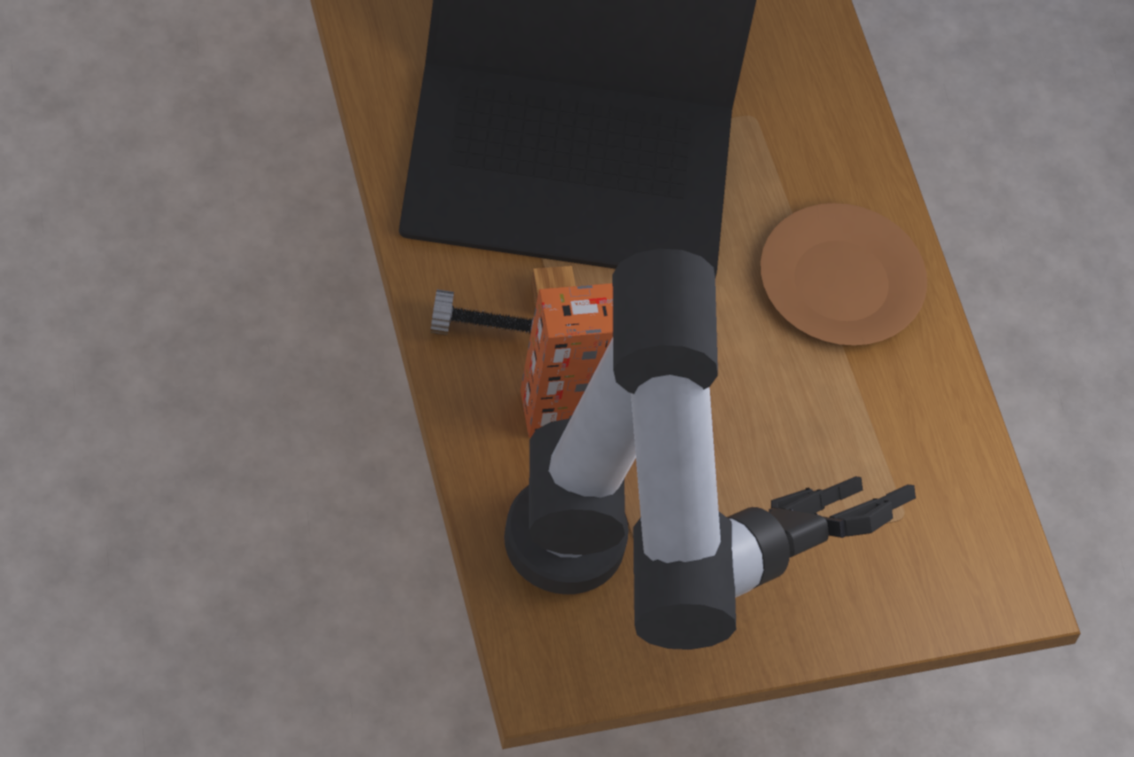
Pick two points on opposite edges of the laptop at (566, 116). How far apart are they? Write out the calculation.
Physical size ≈ 35.1 cm
Edge pixels: (420, 96), (728, 140)
Size in pixels = sqrt((728 - 420)^2 + (140 - 96)^2) = 311 px
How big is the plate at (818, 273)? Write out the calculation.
Physical size ≈ 18.5 cm
Edge pixels: (761, 273), (926, 273)
Size in pixels = 926 - 761 = 165 px
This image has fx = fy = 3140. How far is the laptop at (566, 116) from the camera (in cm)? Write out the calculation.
Depth = focal length * physical size / size in pixels = 3140 * 35.1 / 311 = 354.4 cm
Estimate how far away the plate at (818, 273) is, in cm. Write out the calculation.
Depth = focal length * physical size / size in pixels = 3140 * 18.5 / 165 = 352.1 cm
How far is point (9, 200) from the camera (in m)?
4.16
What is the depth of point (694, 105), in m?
3.58
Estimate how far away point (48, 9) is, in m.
4.32
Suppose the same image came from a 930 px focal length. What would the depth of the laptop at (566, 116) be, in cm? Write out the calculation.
Depth = focal length * physical size / size in pixels = 930 * 35.1 / 311 = 105.0 cm
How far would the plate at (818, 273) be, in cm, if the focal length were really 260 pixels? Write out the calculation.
Depth = focal length * physical size / size in pixels = 260 * 18.5 / 165 = 29.2 cm
